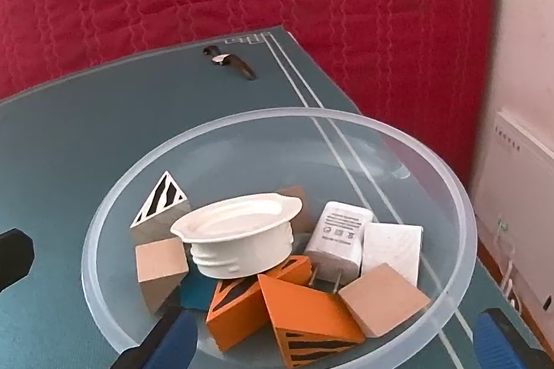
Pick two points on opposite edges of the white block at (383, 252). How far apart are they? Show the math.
True span ≈ 3.0 cm
Edges: (362, 250), (419, 256)
Apparent span = sqrt((419 - 362)^2 + (256 - 250)^2) = 57 px
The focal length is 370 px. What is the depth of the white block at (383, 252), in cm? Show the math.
Depth = focal length * true span / apparent span = 370 * 3.0 / 57 = 19.5 cm
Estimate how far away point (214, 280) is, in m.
0.178
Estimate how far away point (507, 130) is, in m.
0.817
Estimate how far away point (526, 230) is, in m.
0.813
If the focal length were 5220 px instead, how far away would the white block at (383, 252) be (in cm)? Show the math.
Depth = focal length * true span / apparent span = 5220 * 3.0 / 57 = 274.7 cm
